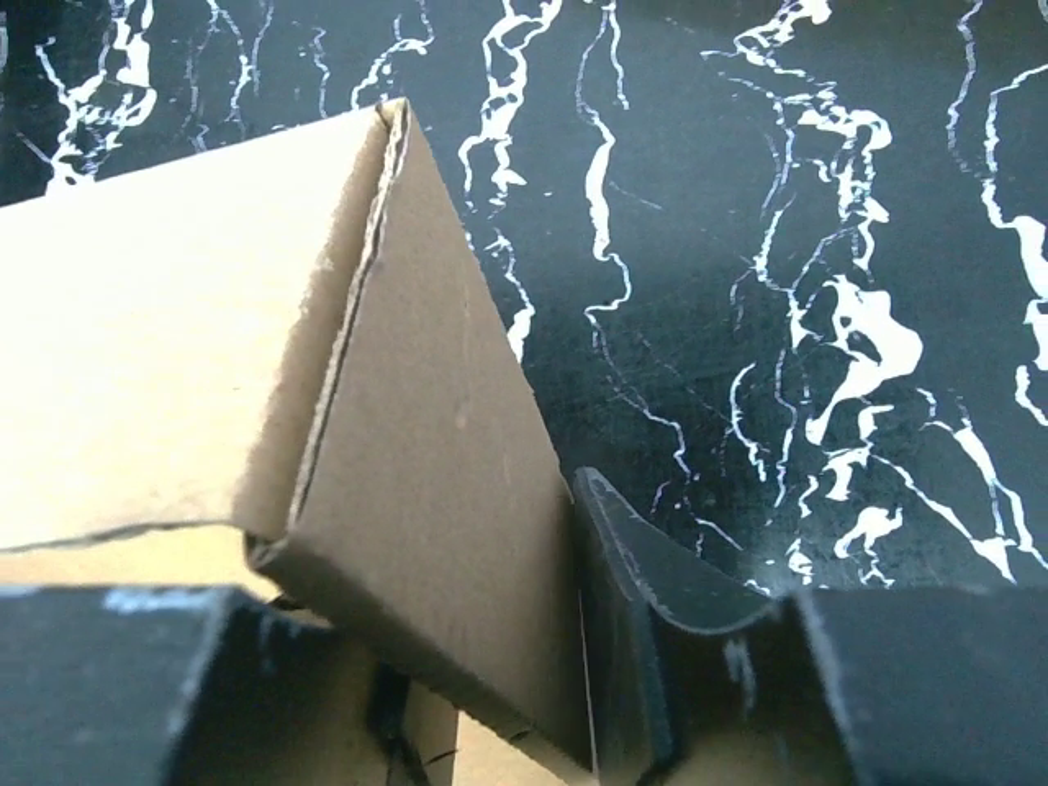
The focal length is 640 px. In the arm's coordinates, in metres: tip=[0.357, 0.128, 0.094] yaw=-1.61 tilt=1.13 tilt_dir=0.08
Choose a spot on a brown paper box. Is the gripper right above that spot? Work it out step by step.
Brown paper box: pixel (256, 344)
Going straight down, the gripper lands at: (522, 483)
Gap right in the picture ≈ 0.000 m
Gap up in the picture ≈ 0.001 m
Picture right, in the arm's axes = (cos(yaw), sin(yaw)) = (cos(-1.61), sin(-1.61)) = (-0.039, -0.999)
Picture up, in the arm's axes = (-sin(yaw), cos(yaw)) = (0.999, -0.039)
Move = gap right * picture right + gap up * picture up = 0.000 * (-0.039, -0.999) + 0.001 * (0.999, -0.039) = (0.001, 0.000) m
Goal = tip + move = (0.357, 0.128) + (0.001, 0.000) = (0.358, 0.128) m
Distance to move = sqrt(0.001^2 + 0.000^2) = 0.001 m
Lined up (within 0.02 m)? 0.001 < 0.02, so yes
